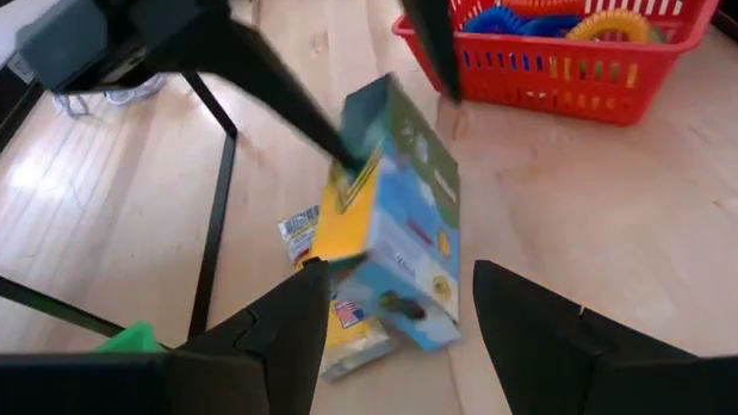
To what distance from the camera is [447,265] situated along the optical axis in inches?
6.88

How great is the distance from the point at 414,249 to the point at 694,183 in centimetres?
14.0

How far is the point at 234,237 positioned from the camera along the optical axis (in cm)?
26.9

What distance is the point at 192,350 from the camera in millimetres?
60

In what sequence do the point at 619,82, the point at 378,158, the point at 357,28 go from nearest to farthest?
the point at 378,158, the point at 619,82, the point at 357,28

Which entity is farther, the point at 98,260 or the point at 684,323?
the point at 98,260

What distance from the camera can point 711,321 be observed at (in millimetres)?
146

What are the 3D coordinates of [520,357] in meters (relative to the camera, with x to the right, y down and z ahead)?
(0.032, 0.031, 0.079)

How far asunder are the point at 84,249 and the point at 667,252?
1.336 feet

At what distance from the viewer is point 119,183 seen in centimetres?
37.0

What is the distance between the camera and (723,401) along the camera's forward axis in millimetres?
39

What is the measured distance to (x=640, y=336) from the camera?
2.45 inches

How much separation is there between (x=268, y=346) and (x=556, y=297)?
0.187 ft

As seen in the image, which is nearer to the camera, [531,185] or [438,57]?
[438,57]

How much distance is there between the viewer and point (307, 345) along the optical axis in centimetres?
8.1

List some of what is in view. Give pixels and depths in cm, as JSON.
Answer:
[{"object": "crayon box", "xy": [390, 235], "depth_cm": 14.2}]

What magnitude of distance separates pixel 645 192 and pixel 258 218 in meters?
0.23

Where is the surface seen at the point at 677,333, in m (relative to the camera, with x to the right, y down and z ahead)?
(0.120, 0.049, 0.148)
